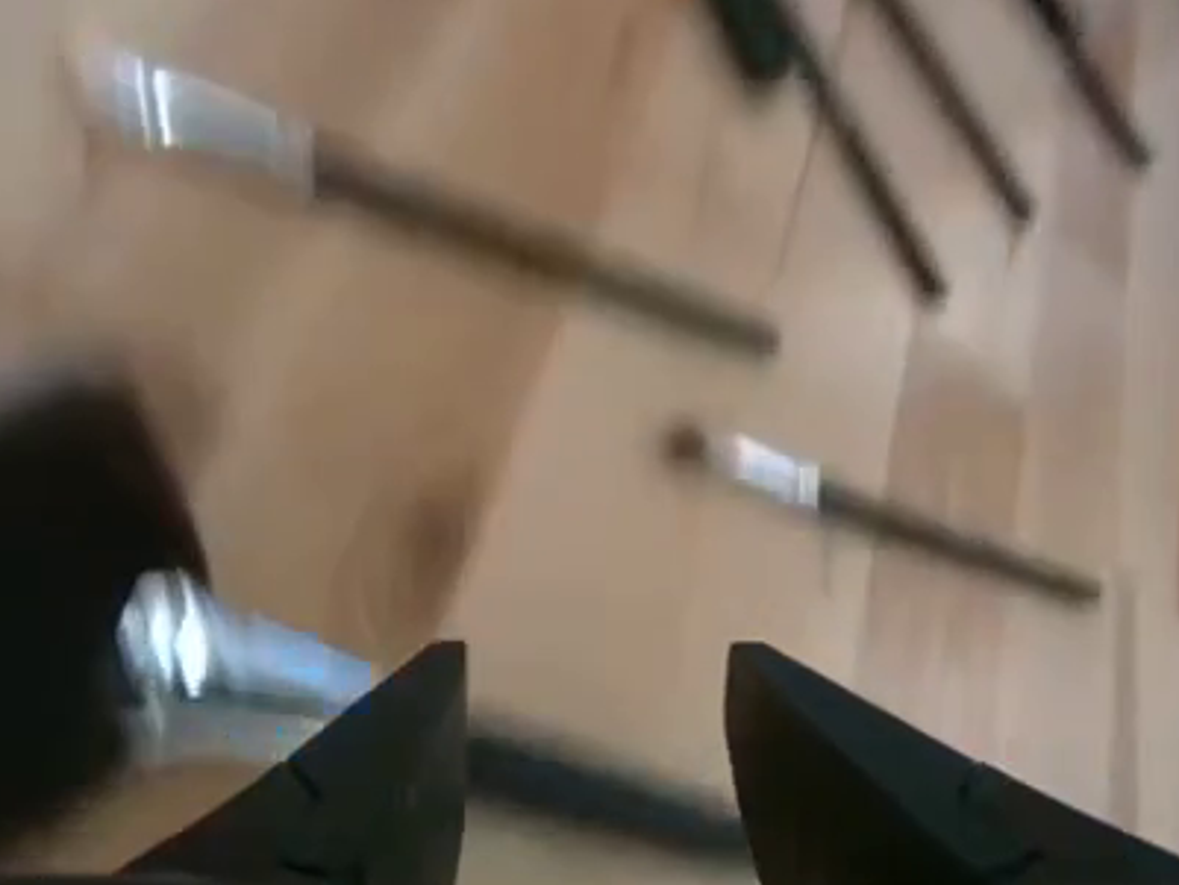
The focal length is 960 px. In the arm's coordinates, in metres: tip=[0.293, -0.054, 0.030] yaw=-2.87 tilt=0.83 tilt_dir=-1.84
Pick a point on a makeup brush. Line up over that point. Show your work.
Makeup brush: at (163, 107)
Spot straight below the gripper: (446, 731)
Error right in the picture ≈ -0.053 m
Error up in the picture ≈ 0.089 m
Picture right, in the arm's axes = (cos(yaw), sin(yaw)) = (cos(-2.87), sin(-2.87)) = (-0.963, -0.268)
Picture up, in the arm's axes = (-sin(yaw), cos(yaw)) = (0.268, -0.963)
Move = error right · picture right + error up · picture up = -0.053 · (-0.963, -0.268) + 0.089 · (0.268, -0.963) = (0.075, -0.072) m
Target = tip + move = (0.293, -0.054) + (0.075, -0.072) = (0.368, -0.126) m
Length of the move = √(0.075² + (-0.072)²) = 0.104 m
Lined up to begin with (within 0.02 m)? 0.104 ≥ 0.02, so no
